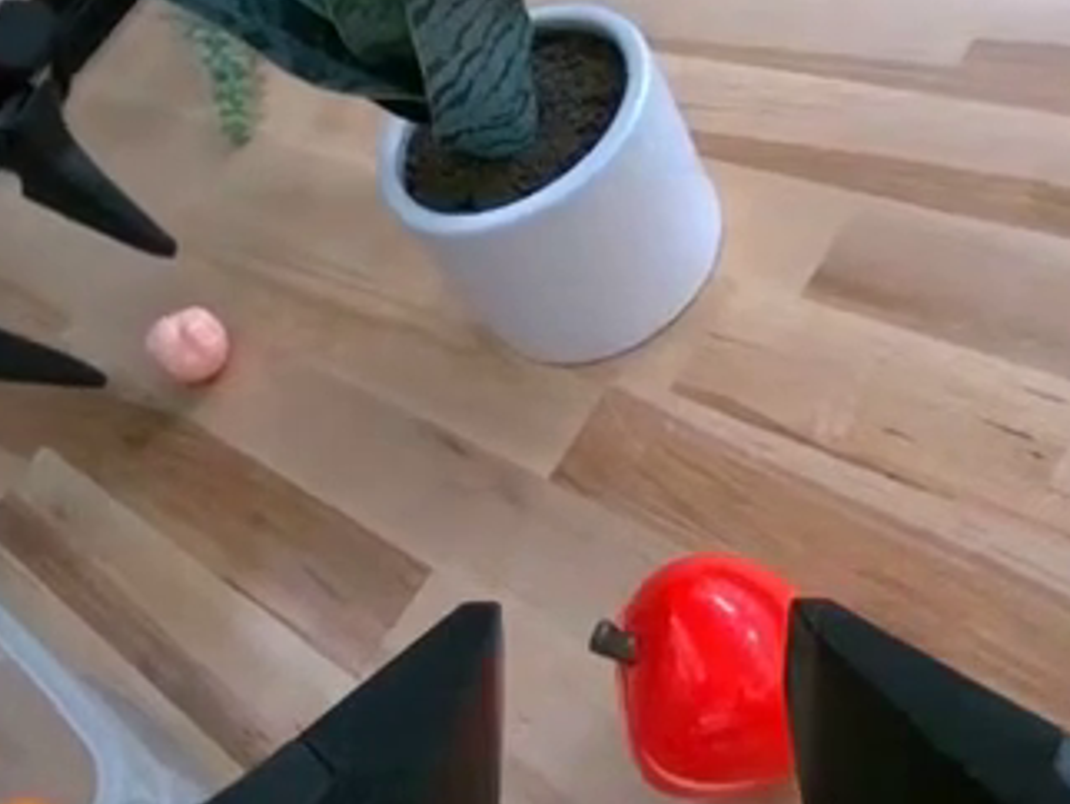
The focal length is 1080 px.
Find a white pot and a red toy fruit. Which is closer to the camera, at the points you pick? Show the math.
White pot: pixel (576, 264), depth ≈ 33.1 cm
Red toy fruit: pixel (692, 646), depth ≈ 24.9 cm
Depths: 24.9 < 33.1
Closer: red toy fruit
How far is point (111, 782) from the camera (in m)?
0.27
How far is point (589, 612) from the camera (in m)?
0.33
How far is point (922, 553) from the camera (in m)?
0.29
